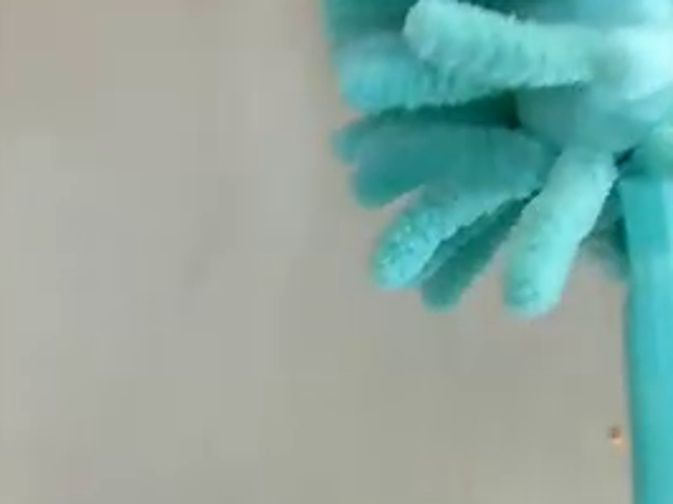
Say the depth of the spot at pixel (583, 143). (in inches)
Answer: The spot at pixel (583, 143) appears at a camera distance of 5.1 inches.
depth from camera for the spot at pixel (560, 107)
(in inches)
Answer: The camera is separated from the spot at pixel (560, 107) by 5.1 inches.
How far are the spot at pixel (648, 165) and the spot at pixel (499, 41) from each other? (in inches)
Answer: The direct distance between the spot at pixel (648, 165) and the spot at pixel (499, 41) works out to 1.1 inches.
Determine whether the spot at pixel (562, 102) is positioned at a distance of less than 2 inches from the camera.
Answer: no
